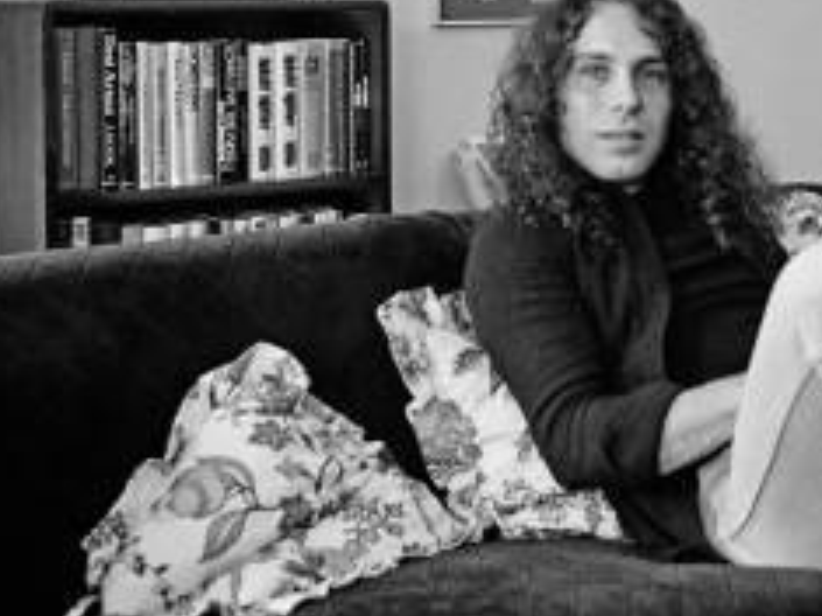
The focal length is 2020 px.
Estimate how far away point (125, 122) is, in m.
3.309
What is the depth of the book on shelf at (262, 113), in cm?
349.2
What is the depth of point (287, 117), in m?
3.529
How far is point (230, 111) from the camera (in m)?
3.443
